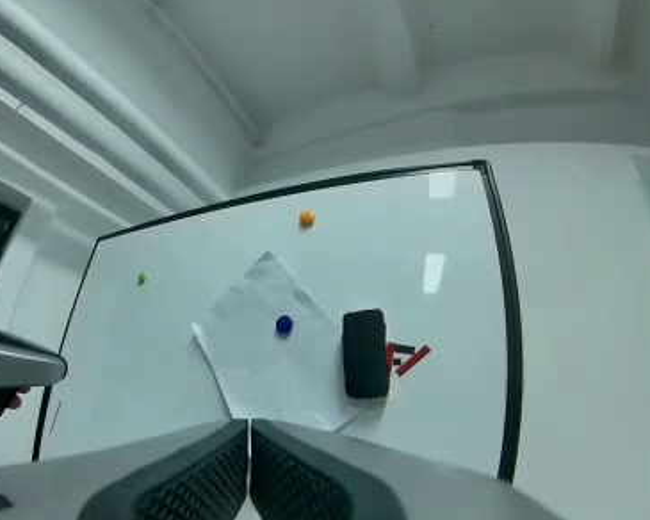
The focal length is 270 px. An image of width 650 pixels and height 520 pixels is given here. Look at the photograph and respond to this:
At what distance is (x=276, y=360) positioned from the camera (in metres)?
0.399

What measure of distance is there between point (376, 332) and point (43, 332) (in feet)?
3.828

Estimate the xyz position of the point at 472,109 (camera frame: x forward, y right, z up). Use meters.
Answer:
(1.588, 0.963, 0.932)

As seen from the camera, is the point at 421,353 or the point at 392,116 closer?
the point at 421,353

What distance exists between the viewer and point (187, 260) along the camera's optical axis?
559mm

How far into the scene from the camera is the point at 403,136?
1662mm

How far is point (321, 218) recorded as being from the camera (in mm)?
496

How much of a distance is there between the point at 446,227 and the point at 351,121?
5.608 ft

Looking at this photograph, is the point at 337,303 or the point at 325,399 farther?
the point at 337,303

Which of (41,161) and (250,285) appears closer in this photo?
(250,285)

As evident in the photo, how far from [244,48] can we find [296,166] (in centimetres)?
87.1

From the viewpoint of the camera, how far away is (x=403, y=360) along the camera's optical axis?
0.354 meters

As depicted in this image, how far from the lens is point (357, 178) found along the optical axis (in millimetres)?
510

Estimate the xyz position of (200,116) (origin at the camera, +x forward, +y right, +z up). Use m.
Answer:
(1.553, -0.772, 0.978)

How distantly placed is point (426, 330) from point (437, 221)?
0.169 metres

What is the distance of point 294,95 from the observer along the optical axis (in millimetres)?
1874

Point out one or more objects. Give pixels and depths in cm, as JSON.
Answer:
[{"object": "paper", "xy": [271, 355], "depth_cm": 40.6}]

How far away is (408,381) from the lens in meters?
0.340
